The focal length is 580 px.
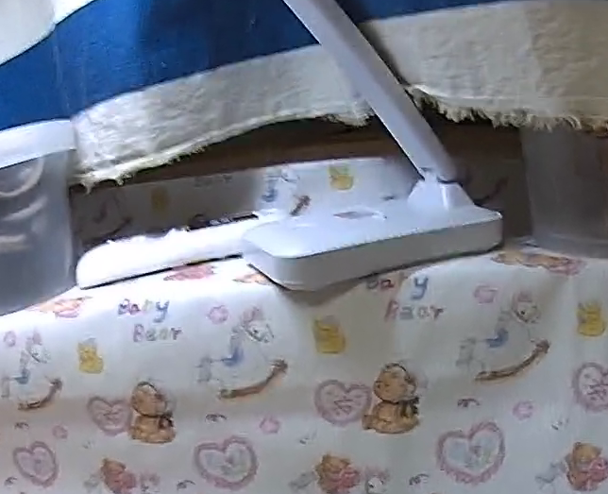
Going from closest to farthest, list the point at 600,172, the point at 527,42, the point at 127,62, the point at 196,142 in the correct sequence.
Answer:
1. the point at 527,42
2. the point at 600,172
3. the point at 127,62
4. the point at 196,142

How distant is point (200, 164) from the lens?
0.410m

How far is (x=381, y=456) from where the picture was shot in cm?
28.2

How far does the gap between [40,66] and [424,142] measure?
0.864ft

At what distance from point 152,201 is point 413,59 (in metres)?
0.222

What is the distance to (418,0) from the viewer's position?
24.7cm

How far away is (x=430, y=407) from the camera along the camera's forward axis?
27.8 cm

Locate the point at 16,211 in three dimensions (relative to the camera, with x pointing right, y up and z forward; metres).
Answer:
(-0.172, 0.031, 0.320)

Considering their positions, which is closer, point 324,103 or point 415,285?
point 415,285

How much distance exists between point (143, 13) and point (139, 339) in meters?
0.184

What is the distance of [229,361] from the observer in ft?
0.950

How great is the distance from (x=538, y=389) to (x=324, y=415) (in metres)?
0.111

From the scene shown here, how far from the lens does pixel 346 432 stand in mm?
285

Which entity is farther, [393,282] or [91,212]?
[91,212]

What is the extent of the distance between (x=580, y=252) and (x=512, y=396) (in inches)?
3.34

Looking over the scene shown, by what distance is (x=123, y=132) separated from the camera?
12.84 inches

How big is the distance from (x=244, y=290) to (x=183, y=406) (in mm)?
71

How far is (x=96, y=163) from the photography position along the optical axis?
1.132 feet

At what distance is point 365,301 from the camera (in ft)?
0.915

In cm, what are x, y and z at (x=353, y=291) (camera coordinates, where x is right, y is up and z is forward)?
(2.4, -2.1, 28.0)

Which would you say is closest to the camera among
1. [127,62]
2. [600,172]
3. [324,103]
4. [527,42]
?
[527,42]

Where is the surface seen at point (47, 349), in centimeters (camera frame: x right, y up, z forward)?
(-14.7, -5.0, 30.5)

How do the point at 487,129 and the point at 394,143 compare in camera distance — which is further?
the point at 394,143
